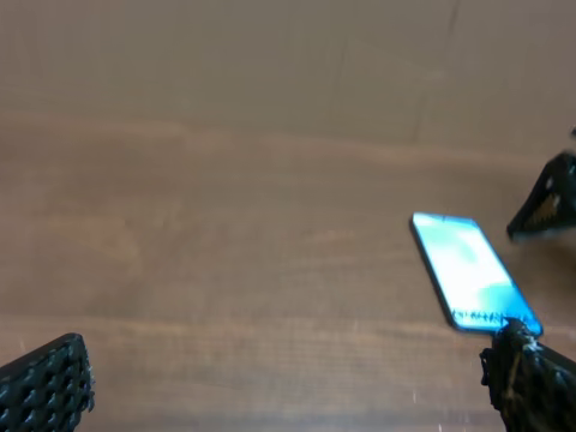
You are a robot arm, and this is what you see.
sideways move to the phone ... 17.3 centimetres to the right
the phone distance from lens ... 33.6 centimetres
